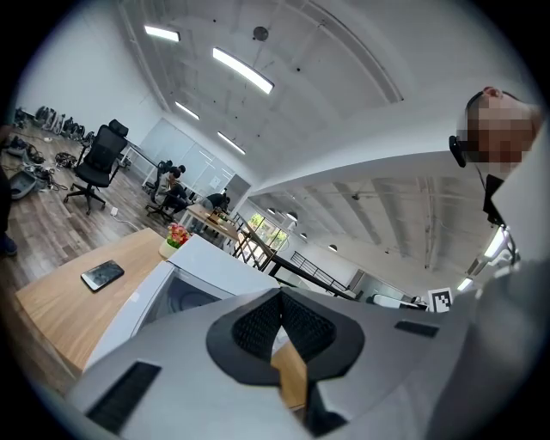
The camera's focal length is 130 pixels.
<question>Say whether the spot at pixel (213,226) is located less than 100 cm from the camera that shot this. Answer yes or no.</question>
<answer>No</answer>
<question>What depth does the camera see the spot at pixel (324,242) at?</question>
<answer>It's roughly 606.7 cm from the lens.</answer>
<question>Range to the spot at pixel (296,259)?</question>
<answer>The camera is 632.3 cm from the spot at pixel (296,259).</answer>
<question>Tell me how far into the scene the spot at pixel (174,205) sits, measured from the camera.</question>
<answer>About 211.1 cm from the camera.</answer>
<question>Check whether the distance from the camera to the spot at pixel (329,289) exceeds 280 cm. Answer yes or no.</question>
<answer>No</answer>
